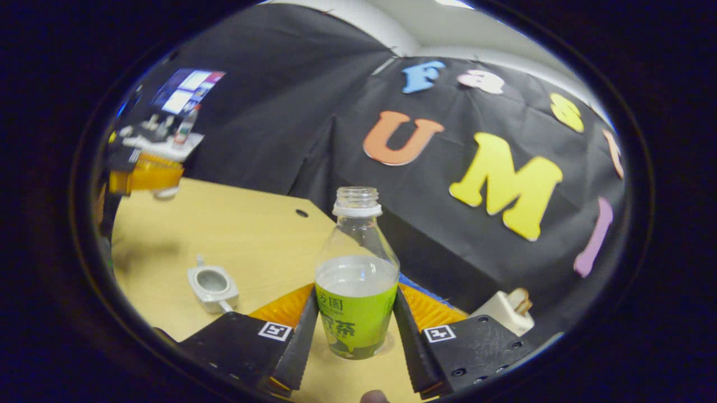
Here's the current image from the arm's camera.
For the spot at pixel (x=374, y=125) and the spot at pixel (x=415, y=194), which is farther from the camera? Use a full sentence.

Of the spot at pixel (x=374, y=125) and the spot at pixel (x=415, y=194), the one farther from the camera is the spot at pixel (x=374, y=125).

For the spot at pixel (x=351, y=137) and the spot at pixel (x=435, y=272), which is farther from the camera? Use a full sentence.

Of the spot at pixel (x=351, y=137) and the spot at pixel (x=435, y=272), the one farther from the camera is the spot at pixel (x=351, y=137).

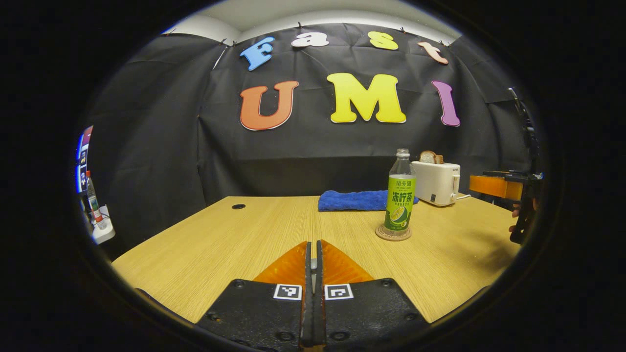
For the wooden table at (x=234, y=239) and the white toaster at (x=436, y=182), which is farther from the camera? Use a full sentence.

Of the wooden table at (x=234, y=239) and the white toaster at (x=436, y=182), the one farther from the camera is the white toaster.

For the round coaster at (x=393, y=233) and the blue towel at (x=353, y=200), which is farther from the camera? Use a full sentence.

Of the round coaster at (x=393, y=233) and the blue towel at (x=353, y=200), the one farther from the camera is the blue towel.

